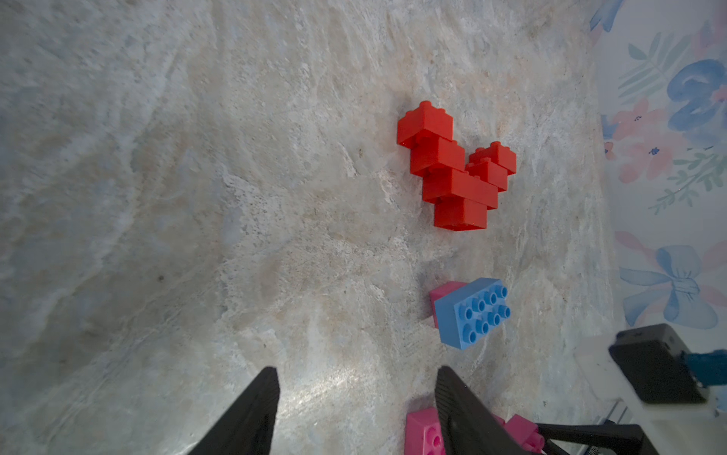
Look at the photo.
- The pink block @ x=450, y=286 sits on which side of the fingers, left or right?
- Right.
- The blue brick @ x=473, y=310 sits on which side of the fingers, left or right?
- Right.
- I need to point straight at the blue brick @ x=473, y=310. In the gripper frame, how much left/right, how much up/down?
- In the tool frame, pointing the fingers straight at the blue brick @ x=473, y=310 calls for a shift of 84 mm right and 43 mm down.
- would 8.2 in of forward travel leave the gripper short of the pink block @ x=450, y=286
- Nope.
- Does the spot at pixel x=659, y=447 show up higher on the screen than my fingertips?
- Nope.
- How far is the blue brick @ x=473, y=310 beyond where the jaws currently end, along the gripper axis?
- Around 79 mm forward.
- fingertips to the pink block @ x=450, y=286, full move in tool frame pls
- Go 77 mm right, 47 mm down and 108 mm forward.
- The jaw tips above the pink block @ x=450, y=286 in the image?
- Nope.
